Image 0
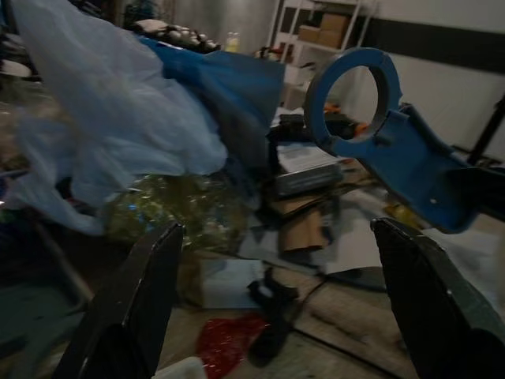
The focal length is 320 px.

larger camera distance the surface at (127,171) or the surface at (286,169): surface at (286,169)
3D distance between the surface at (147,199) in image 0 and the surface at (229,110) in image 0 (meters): 0.11
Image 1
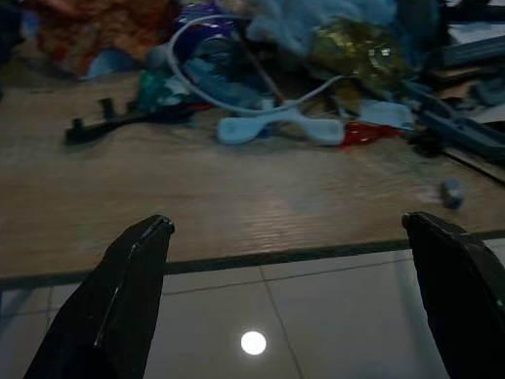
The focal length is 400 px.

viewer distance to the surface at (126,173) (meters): 0.29
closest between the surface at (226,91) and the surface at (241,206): surface at (241,206)
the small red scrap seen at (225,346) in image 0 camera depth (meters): 0.22
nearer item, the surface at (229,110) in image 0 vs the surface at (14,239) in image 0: surface at (14,239) in image 0
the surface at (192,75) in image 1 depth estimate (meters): 0.38
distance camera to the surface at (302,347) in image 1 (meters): 0.93
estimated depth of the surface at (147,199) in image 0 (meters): 0.24
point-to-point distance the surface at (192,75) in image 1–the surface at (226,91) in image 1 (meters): 0.04
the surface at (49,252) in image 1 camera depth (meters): 0.23
